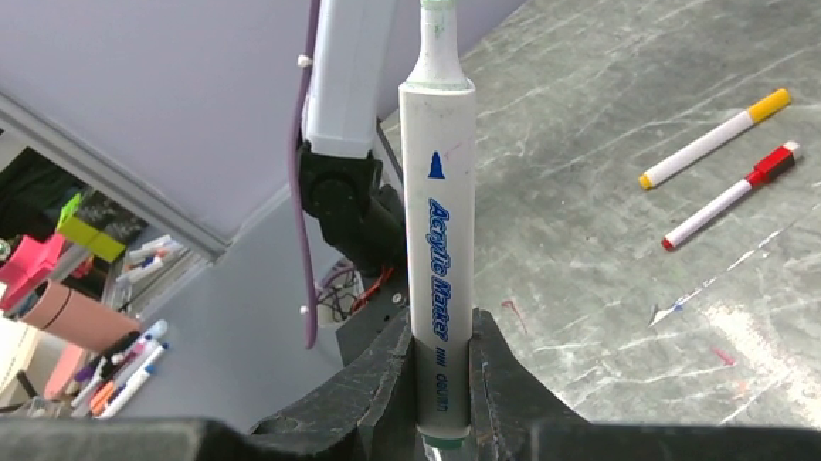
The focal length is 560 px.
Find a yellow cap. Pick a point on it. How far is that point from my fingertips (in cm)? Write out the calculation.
Where the fingertips would meet: at (444, 323), depth ≈ 14.9 cm
Yellow cap: at (780, 100), depth ≈ 41.1 cm
Forward = object depth - fingertip depth = 41.1 - 14.9 = 26.2 cm
Right of the fingertips ≈ 24.1 cm
Down from the fingertips ≈ -13.3 cm
Straight-line distance = √(forward² + right² + down²) = √(26.2² + 24.1² + (-13.3)²) = 38.0 cm
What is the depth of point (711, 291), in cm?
36.5
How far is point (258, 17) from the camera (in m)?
0.672
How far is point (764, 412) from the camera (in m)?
0.307
